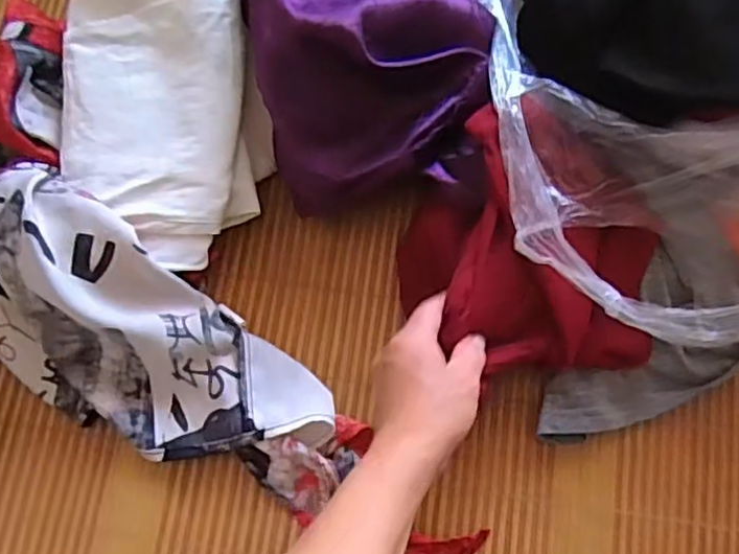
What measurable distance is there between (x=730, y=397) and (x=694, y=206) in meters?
0.137

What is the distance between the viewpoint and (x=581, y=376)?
459mm

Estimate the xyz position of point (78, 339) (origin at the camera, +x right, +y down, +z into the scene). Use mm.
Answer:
(-199, 44, 502)

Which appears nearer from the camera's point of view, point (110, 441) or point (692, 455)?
point (692, 455)

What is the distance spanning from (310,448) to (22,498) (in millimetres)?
202

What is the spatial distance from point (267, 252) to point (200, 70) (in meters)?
0.137

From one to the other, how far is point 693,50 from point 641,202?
0.330 ft

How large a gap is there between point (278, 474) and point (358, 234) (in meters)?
0.185

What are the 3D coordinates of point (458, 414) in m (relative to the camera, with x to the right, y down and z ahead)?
(0.050, 0.077, 0.384)

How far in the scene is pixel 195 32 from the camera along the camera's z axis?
1.644ft

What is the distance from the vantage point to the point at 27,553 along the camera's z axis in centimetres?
49.2

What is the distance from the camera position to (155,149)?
50.6 centimetres

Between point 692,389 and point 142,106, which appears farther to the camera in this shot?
point 142,106

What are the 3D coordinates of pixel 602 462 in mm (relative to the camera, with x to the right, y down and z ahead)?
(160, 128, 461)

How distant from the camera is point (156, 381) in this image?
499mm

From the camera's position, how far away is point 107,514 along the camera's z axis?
49.5 cm

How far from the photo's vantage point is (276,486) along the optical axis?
1.580ft

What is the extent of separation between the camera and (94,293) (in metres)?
0.480

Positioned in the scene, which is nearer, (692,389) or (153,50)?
(692,389)

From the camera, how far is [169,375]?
1.616 ft

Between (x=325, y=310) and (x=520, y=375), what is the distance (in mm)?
153
